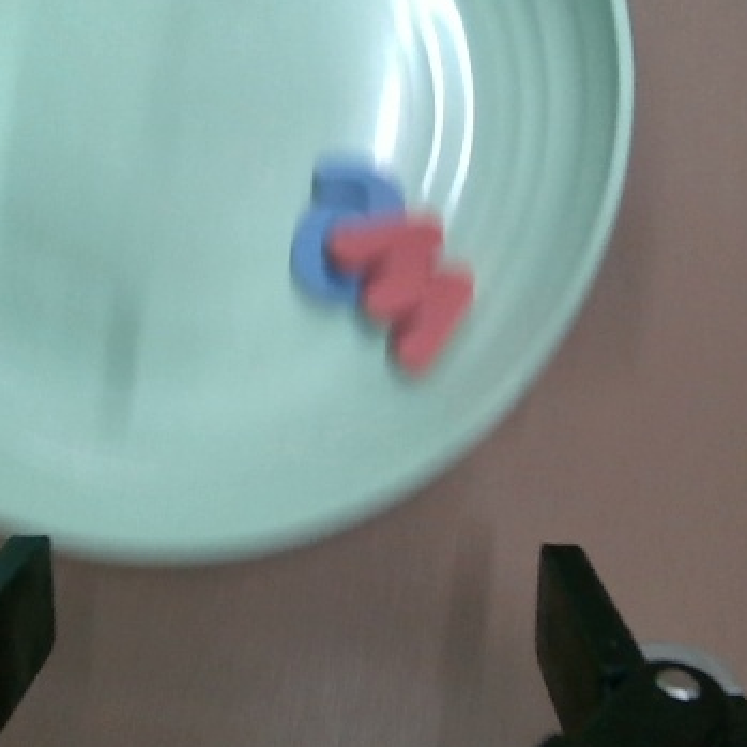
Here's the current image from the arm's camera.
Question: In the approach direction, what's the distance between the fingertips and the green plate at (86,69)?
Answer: Around 4.4 cm

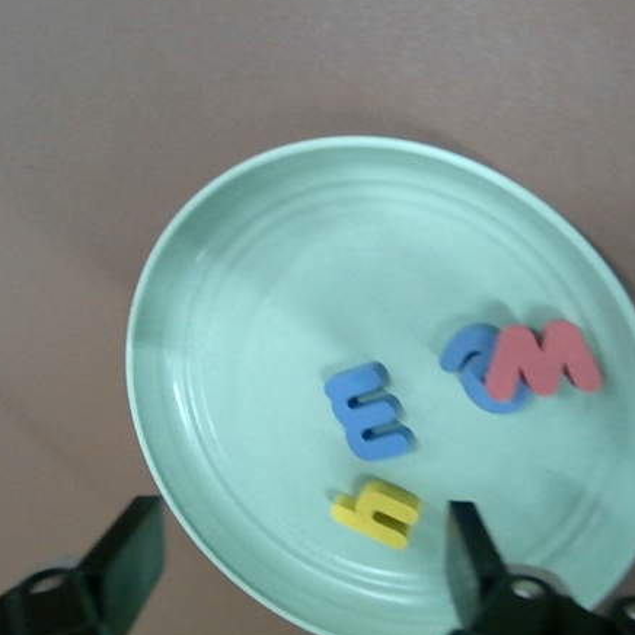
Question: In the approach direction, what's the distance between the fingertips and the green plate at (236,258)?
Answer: Around 6.3 cm

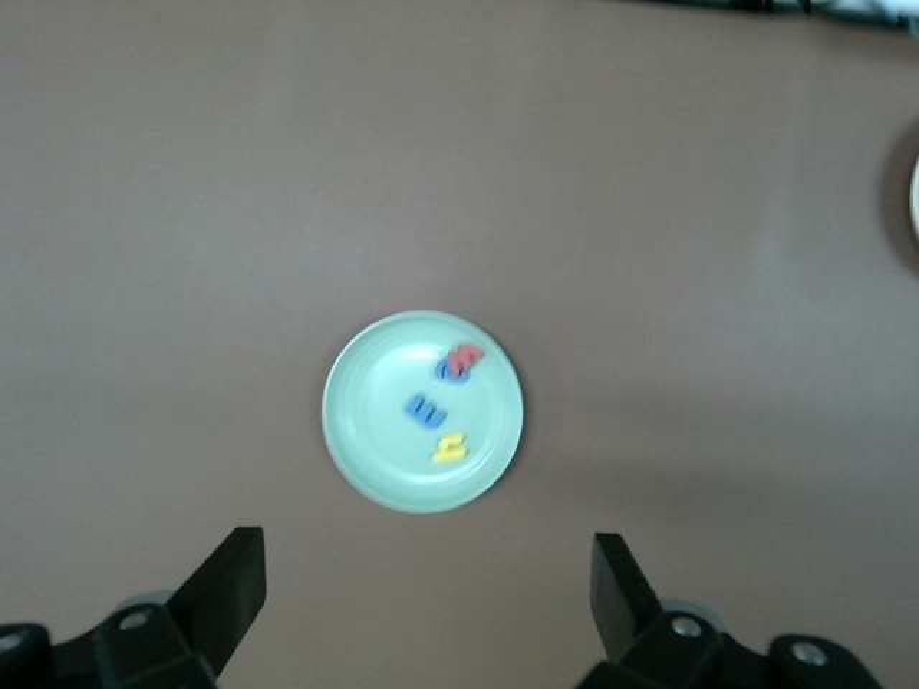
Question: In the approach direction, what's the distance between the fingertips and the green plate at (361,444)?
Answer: Around 40.5 cm

